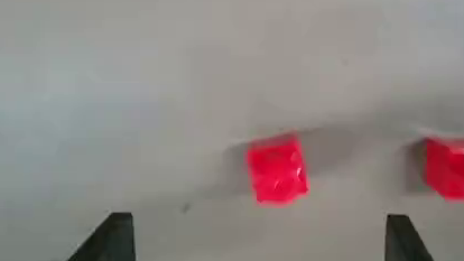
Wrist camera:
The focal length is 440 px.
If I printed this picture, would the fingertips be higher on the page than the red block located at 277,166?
no
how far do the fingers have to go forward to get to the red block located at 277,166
10.9 centimetres
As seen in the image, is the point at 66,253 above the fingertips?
no
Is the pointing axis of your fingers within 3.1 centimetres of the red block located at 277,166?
yes
